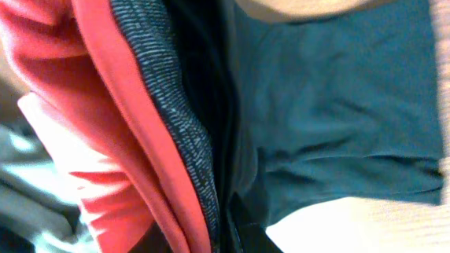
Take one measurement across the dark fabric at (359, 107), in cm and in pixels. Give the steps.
Actual size ≈ 20.6 cm
Edges: (242, 114), (437, 104)
Size in pixels = √((437 - 242)² + (114 - 104)²) = 195 px
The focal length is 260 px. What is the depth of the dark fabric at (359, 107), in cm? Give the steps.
Depth = focal length × actual size / size in pixels = 260 × 20.6 / 195 = 27.5 cm
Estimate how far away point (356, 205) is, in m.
0.276
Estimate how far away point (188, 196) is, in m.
0.074
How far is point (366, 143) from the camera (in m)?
0.262
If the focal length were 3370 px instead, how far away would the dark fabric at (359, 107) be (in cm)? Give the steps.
Depth = focal length × actual size / size in pixels = 3370 × 20.6 / 195 = 356.0 cm
